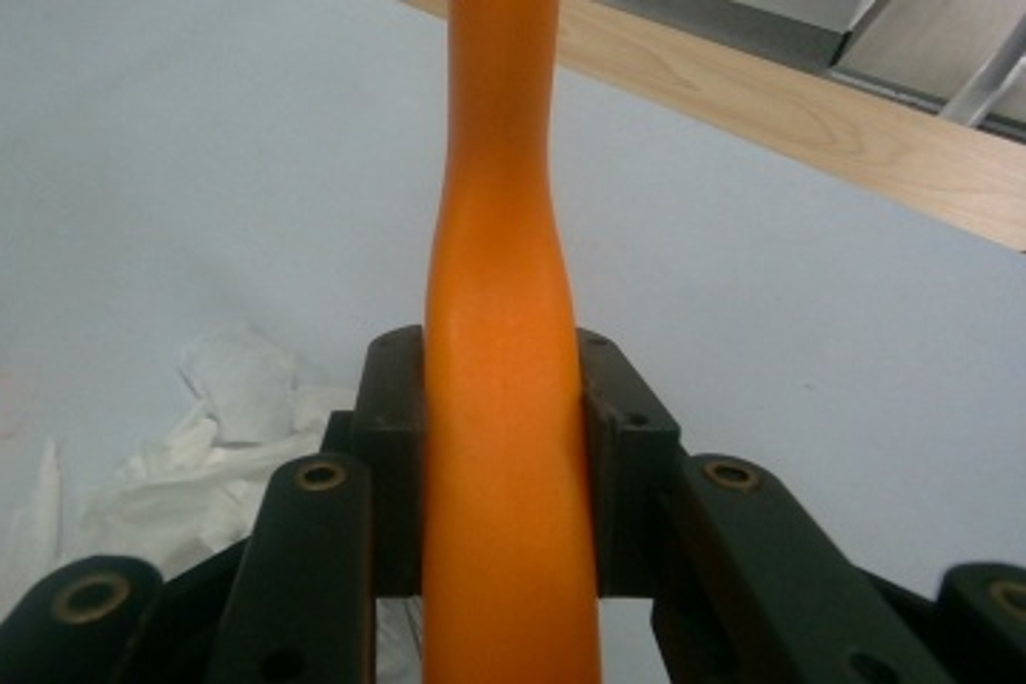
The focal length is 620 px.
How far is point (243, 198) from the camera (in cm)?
25.3
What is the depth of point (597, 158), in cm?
25.7
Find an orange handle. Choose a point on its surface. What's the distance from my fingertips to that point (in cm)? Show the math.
Where the fingertips would meet: at (481, 377), depth ≈ 11.2 cm
Orange handle: at (511, 579), depth ≈ 7.3 cm
Forward = object depth - fingertip depth = 7.3 - 11.2 = -3.9 cm
Right of the fingertips ≈ 0.1 cm
Down from the fingertips ≈ 2.2 cm
Total distance = √(forward² + right² + down²) = √((-3.9)² + 0.1² + 2.2²) = 4.5 cm
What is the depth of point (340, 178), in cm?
25.7
